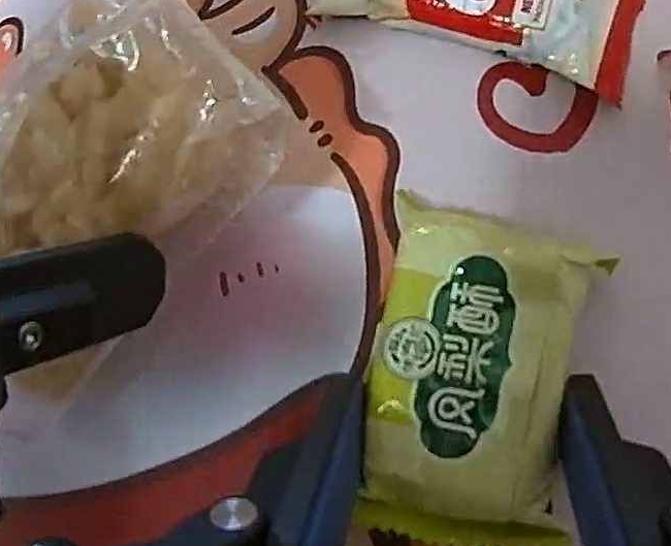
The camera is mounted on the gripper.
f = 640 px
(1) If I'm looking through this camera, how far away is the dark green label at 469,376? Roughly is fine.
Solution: 112mm.
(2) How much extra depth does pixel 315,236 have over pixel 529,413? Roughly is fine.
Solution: Depth difference is 38mm.
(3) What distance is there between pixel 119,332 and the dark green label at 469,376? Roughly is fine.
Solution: About 67mm.
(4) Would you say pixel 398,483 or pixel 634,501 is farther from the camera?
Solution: My answer is pixel 398,483.
